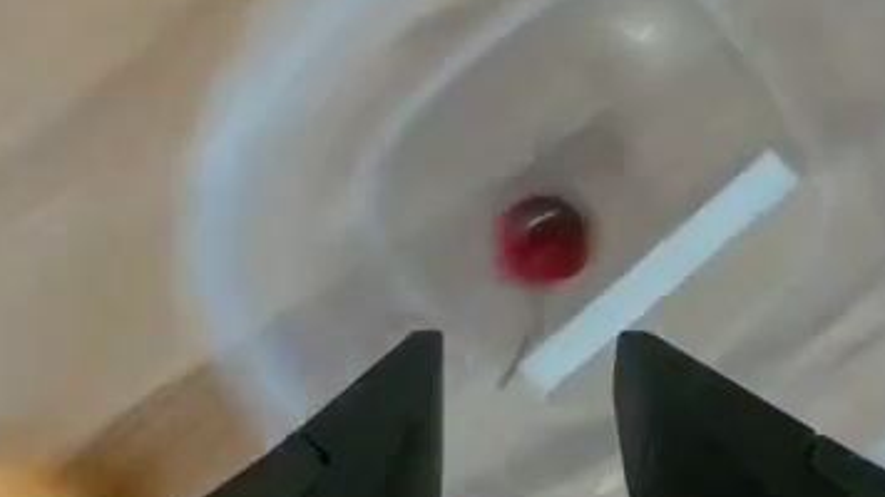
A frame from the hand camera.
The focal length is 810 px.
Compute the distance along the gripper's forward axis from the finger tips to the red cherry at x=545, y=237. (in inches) 3.9 inches
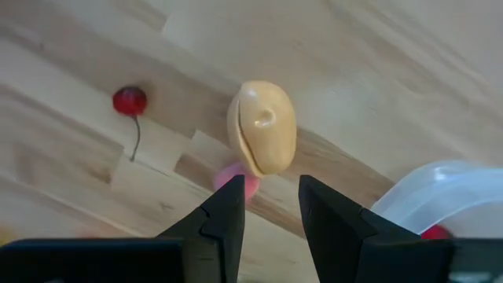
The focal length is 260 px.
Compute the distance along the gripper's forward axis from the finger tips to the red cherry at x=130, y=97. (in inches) 2.6 inches
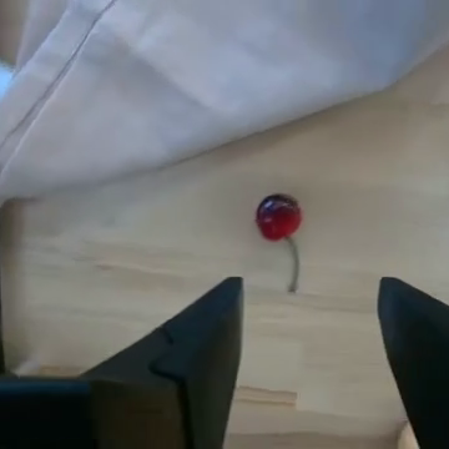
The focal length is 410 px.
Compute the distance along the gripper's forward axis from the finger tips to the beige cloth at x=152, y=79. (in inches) 3.8 inches
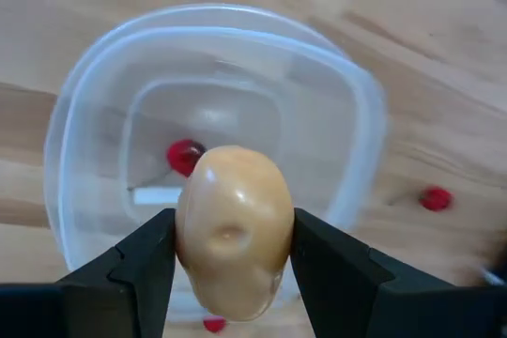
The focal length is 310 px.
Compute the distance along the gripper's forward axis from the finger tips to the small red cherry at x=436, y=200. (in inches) 5.9 inches
